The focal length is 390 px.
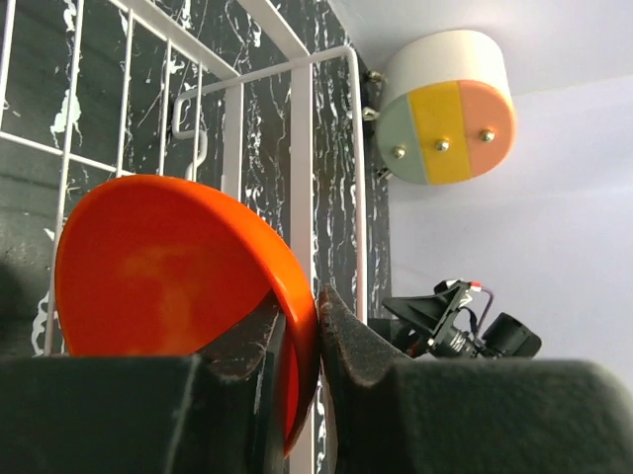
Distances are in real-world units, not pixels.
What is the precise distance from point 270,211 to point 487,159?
486mm

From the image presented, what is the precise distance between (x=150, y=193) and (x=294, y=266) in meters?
0.06

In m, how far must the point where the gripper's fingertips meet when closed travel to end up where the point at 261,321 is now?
0.05

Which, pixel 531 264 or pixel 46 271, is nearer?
pixel 46 271

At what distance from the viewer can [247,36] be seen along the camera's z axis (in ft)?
1.25

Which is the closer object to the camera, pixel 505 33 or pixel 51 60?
pixel 51 60

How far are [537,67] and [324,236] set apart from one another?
1.974 ft

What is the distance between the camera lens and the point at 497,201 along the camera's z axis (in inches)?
32.31

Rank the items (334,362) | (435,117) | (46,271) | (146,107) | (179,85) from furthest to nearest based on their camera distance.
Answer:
(435,117) > (179,85) > (146,107) > (46,271) > (334,362)

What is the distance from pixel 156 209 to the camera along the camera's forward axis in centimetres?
14.7

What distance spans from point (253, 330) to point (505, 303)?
31.74 inches

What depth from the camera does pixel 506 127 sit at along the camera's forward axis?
25.21 inches

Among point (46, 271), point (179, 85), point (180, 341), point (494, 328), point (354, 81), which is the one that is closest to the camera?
point (180, 341)

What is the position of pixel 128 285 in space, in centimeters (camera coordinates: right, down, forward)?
(-7.7, 2.0, 16.5)

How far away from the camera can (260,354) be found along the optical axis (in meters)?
0.08

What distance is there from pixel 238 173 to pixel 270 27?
8.8cm

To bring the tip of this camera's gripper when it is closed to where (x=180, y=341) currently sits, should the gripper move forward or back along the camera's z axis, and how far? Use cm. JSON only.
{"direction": "forward", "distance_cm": 2.1}

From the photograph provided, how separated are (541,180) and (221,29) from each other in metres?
0.72

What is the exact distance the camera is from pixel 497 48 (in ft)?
2.29

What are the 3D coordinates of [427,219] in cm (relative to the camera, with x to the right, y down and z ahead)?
(26.7, -4.5, 87.5)

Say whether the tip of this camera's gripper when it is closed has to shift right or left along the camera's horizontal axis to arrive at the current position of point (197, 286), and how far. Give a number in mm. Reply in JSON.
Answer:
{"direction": "left", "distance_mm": 47}

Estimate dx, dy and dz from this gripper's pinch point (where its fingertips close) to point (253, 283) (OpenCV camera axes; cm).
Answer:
(-2.0, -0.1, 0.5)

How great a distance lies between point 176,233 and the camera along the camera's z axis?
156 mm

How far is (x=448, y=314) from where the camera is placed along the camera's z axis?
554 mm

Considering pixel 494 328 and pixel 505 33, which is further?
pixel 505 33

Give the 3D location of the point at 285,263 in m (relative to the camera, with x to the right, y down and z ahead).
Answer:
(-0.007, 0.007, 0.121)

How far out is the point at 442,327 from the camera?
54.5cm
